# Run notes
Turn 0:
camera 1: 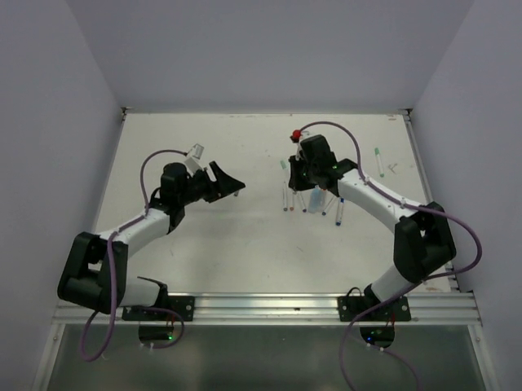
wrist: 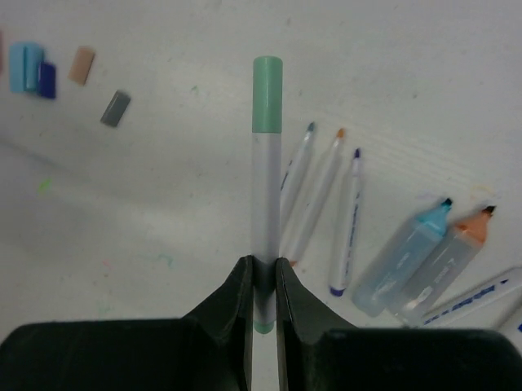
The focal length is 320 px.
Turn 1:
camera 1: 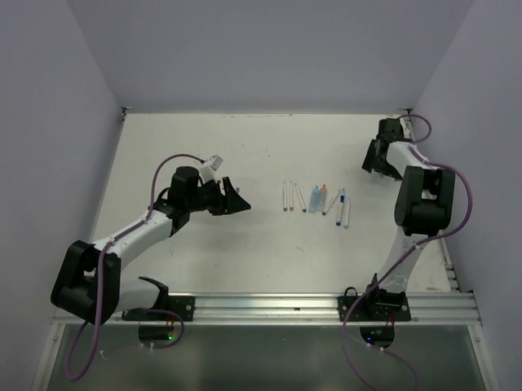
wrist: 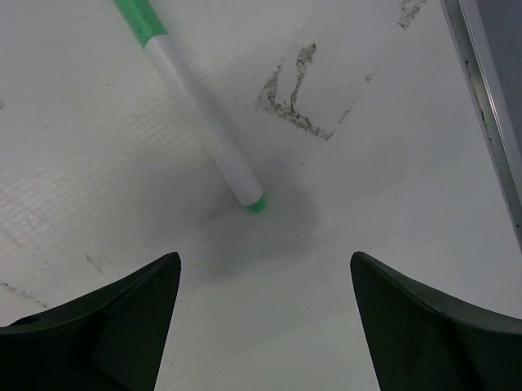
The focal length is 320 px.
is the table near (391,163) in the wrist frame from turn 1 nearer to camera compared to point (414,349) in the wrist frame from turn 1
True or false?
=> False.
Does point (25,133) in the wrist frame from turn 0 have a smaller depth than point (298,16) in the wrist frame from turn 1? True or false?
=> False.
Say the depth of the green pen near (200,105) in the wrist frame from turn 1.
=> Roughly 152 millimeters.
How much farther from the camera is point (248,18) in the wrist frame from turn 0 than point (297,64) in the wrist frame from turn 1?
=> 86 millimeters.
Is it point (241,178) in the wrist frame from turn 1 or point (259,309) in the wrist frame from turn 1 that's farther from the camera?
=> Point (259,309) in the wrist frame from turn 1.
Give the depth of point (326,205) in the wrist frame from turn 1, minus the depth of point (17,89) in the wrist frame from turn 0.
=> -97 millimeters.
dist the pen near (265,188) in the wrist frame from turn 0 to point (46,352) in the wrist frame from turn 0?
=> Roughly 104 millimeters.
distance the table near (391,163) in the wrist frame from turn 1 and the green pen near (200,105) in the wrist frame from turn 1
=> Roughly 108 millimeters.
